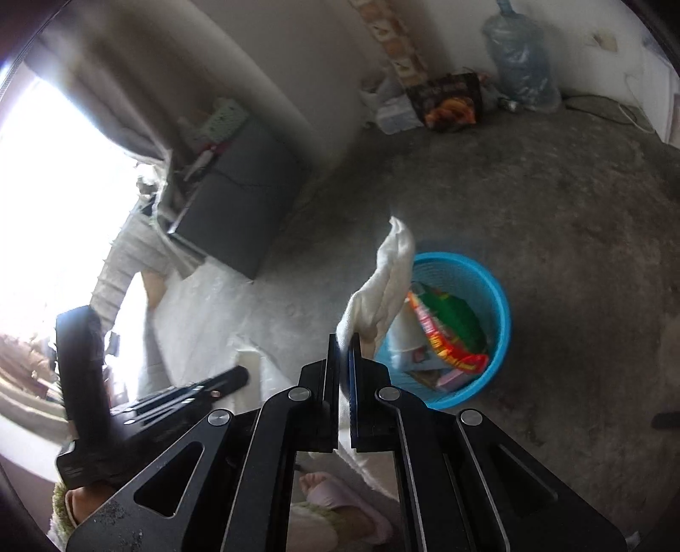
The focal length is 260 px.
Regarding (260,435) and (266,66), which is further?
(266,66)

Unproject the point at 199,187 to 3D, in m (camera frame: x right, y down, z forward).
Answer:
(-0.526, -0.337, 0.787)

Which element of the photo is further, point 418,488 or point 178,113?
point 178,113

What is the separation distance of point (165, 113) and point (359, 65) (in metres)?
0.954

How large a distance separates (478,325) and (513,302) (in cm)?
17.0

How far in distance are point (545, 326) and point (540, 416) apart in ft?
0.618

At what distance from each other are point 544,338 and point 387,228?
52.0cm

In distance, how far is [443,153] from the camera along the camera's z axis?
0.747 meters

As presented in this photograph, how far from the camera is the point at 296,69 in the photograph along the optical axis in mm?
803

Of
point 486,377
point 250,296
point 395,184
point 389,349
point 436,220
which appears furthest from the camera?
point 250,296

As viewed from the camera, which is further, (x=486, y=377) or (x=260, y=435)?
(x=486, y=377)

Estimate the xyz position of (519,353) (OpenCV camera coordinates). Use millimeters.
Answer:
(353, 146, 440)

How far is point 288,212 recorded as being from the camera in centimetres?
107.5

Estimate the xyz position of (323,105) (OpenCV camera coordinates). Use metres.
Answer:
(-0.101, -0.775, 0.957)

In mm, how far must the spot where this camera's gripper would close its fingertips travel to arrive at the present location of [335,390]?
38

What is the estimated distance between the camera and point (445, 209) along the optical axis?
668 millimetres

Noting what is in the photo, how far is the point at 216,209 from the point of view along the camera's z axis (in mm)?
850

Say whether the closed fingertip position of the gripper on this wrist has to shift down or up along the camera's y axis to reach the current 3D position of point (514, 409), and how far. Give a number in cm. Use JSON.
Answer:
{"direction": "down", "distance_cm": 22.1}

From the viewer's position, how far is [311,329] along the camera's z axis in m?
0.759

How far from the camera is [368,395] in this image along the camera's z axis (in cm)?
8.8

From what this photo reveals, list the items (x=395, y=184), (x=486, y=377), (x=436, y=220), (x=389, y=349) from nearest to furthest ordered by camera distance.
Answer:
(x=486, y=377) → (x=389, y=349) → (x=436, y=220) → (x=395, y=184)

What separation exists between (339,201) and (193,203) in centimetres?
53.4

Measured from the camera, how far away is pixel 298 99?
870 mm

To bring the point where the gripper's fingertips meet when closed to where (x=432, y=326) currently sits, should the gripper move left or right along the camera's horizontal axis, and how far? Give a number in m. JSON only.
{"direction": "right", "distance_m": 0.119}

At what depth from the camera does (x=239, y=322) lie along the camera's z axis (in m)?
0.971

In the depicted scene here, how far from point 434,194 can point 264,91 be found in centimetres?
78.9

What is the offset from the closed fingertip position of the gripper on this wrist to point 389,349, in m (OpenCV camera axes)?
(0.071, 0.079, 0.307)
